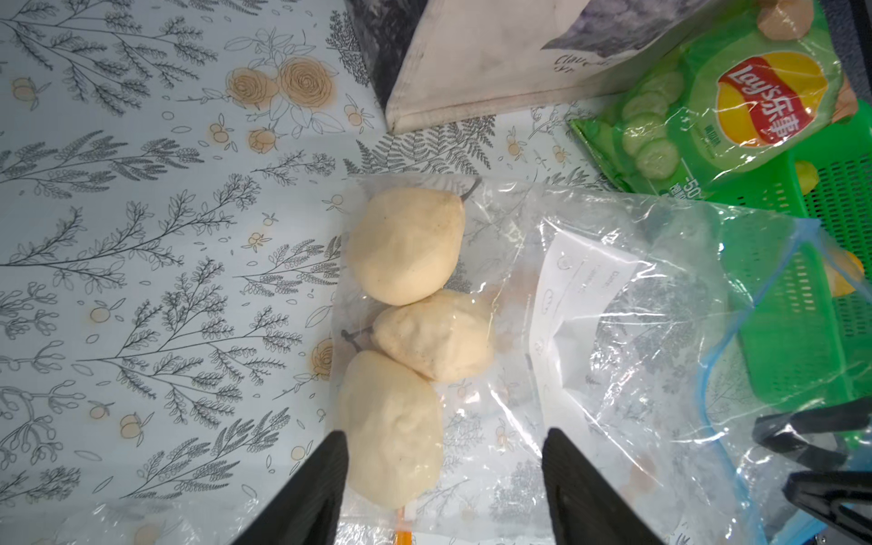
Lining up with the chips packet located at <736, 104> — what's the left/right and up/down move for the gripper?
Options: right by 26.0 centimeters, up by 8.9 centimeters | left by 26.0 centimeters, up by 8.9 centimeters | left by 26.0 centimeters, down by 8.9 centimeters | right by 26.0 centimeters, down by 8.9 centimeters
right by 26.0 centimeters, up by 8.9 centimeters
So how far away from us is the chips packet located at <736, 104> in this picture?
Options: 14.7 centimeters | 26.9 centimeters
26.9 centimeters
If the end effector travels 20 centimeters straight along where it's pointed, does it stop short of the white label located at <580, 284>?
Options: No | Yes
No
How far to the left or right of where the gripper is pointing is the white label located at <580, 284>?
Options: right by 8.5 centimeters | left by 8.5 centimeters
right by 8.5 centimeters
